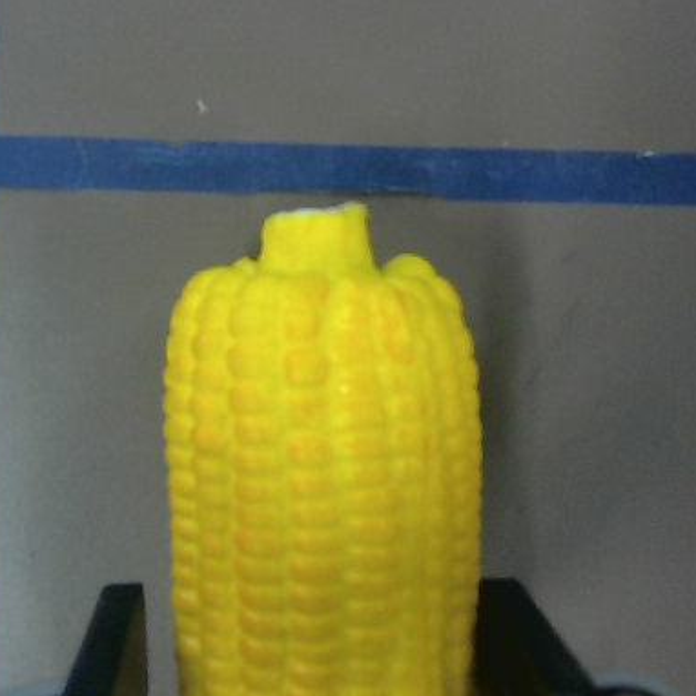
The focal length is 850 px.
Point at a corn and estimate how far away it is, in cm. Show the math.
Pixel: (325, 427)
Edges: (170, 479), (480, 479)
Span in pixels = 480 − 170 = 310 px
True span ≈ 4.6 cm
Depth = focal length × true span / span in pixels = 850 × 4.6 / 310 = 12.6 cm
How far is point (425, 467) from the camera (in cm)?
11.9
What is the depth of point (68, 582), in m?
0.167
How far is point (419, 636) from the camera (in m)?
0.122
